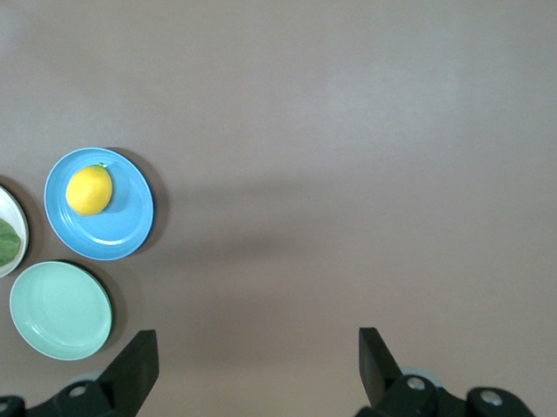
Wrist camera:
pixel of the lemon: (88, 189)
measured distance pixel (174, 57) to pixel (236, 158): 18.8 centimetres
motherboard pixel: no motherboard in view
